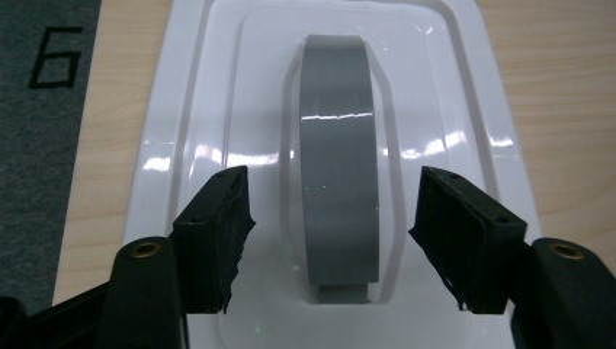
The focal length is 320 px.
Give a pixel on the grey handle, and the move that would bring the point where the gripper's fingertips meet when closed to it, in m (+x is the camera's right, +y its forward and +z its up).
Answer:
(337,159), offset (0.000, -0.012, 0.012)

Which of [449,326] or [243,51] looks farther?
[243,51]

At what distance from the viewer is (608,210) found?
0.152m

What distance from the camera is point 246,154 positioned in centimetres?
14.2

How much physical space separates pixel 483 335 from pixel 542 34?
177 mm

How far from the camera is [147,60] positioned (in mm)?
160

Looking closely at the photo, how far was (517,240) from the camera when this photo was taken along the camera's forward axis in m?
0.068

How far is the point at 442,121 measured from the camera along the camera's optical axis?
0.157 m

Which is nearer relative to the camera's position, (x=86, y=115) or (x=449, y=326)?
(x=449, y=326)

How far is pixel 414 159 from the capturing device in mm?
148

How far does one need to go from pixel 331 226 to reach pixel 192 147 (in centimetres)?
7.6

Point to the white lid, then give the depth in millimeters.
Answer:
(180, 109), 143 millimeters

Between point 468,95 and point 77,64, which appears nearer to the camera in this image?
point 468,95

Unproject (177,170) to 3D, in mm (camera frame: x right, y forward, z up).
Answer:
(-56, 135, 2)

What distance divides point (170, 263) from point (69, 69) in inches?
41.92

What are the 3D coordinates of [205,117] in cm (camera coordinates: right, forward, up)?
(-4.7, 14.6, 2.7)

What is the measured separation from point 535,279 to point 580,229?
0.120 meters

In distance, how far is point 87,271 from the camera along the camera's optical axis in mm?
125

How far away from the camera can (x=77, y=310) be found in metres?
0.061
